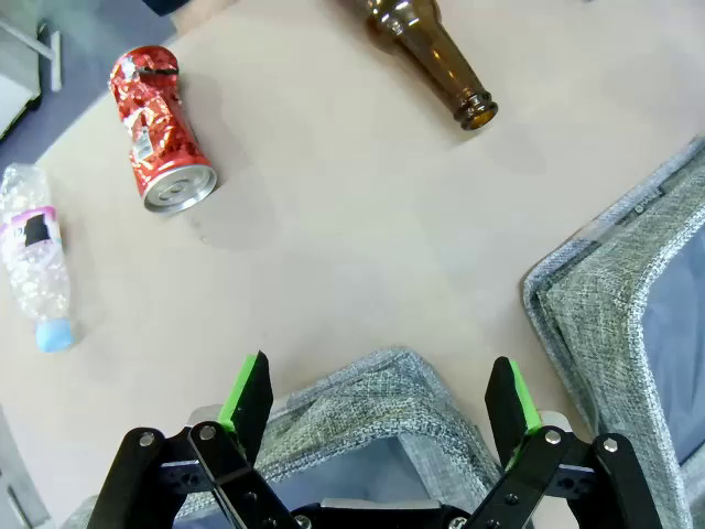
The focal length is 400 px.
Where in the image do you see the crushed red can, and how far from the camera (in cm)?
[160,131], 22.5 cm

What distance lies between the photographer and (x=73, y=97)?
4.606 ft

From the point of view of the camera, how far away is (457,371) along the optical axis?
0.231 metres

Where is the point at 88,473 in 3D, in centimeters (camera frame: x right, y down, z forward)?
(-23.2, 17.8, 26.4)

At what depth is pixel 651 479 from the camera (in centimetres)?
13.0

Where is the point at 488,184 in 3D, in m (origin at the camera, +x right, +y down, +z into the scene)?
(0.085, -0.054, 0.237)

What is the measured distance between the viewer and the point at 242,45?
0.903ft

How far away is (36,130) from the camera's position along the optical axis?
1.431 metres

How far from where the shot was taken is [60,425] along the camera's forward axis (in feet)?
0.890

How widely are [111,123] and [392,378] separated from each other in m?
0.308

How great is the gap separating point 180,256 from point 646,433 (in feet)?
0.953

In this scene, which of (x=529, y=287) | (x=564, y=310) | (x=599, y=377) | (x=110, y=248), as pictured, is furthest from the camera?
(x=110, y=248)

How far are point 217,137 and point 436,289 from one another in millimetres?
187

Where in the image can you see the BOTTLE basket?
(364, 402)

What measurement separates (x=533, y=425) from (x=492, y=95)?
0.221m

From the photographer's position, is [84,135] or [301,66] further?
[84,135]

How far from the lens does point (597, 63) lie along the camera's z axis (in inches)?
9.11

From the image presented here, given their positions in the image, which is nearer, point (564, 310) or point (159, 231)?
point (564, 310)

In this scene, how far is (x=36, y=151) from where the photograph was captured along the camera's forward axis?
1.414 m
